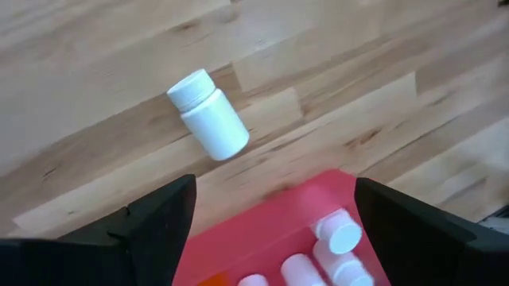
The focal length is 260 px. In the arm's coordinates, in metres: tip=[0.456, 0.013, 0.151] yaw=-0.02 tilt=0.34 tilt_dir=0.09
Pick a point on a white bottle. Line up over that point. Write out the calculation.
White bottle: pixel (209, 116)
Spot straight below the gripper: (223, 130)
Gap right in the image: about -0.011 m
Gap up in the image: about 0.012 m
Image right, in the arm's axes = (cos(yaw), sin(yaw)) = (cos(-0.02), sin(-0.02)) = (1.000, -0.020)
Image up, in the arm's axes = (-sin(yaw), cos(yaw)) = (0.020, 1.000)
Move = gap right * image right + gap up * image up = -0.011 * (1.000, -0.020) + 0.012 * (0.020, 1.000) = (-0.011, 0.012) m
Target = tip + move = (0.456, 0.013) + (-0.011, 0.012) = (0.445, 0.025) m
Length of the move = sqrt((-0.011)^2 + 0.012^2) = 0.016 m
Lined up before the move (within 0.02 m)? 0.016 < 0.02, so yes
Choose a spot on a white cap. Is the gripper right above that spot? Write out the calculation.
White cap: pixel (336, 229)
Spot straight below the gripper: (223, 130)
Gap right in the image: about 0.096 m
Gap up in the image: about -0.099 m
Image right, in the arm's axes = (cos(yaw), sin(yaw)) = (cos(-0.02), sin(-0.02)) = (1.000, -0.020)
Image up, in the arm's axes = (-sin(yaw), cos(yaw)) = (0.020, 1.000)
Move = gap right * image right + gap up * image up = 0.096 * (1.000, -0.020) + (-0.099) * (0.020, 1.000) = (0.094, -0.101) m
Target = tip + move = (0.456, 0.013) + (0.094, -0.101) = (0.550, -0.088) m
Length of the move = sqrt(0.094^2 + (-0.101)^2) = 0.138 m
Lined up (within 0.02 m)? 0.138 >= 0.02, so no
